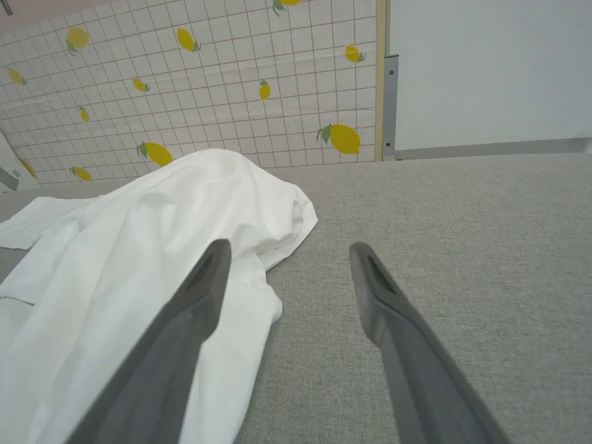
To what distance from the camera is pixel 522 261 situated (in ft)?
0.73

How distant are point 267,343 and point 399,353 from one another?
12.5cm

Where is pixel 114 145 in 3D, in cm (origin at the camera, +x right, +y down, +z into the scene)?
(-59.7, -25.1, 97.8)

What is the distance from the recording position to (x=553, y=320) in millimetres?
184

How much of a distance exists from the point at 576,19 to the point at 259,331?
44.28 inches

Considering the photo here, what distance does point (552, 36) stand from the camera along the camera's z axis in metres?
0.82

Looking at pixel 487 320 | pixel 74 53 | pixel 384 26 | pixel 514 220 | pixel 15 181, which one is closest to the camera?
pixel 487 320

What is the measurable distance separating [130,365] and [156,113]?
0.98m

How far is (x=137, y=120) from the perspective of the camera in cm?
91.6

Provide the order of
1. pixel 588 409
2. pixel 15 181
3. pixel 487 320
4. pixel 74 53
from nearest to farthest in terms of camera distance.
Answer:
pixel 588 409, pixel 487 320, pixel 74 53, pixel 15 181

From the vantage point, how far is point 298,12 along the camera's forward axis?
2.316 feet

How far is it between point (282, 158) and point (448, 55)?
0.55 metres

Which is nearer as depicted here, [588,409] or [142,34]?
[588,409]

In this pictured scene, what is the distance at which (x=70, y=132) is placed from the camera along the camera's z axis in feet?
3.19

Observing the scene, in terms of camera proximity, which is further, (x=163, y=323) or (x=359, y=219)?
(x=359, y=219)

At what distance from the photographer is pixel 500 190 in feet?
0.98

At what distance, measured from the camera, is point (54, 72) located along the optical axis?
855mm

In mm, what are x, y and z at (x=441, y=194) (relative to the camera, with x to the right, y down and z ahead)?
(138, -26, 301)

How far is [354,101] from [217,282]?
2.642ft

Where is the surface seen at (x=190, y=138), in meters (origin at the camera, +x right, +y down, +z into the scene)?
(-0.322, -0.257, 0.929)

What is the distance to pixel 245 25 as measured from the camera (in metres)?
0.73

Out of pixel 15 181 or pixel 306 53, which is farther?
pixel 15 181

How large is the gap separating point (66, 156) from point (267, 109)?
756mm
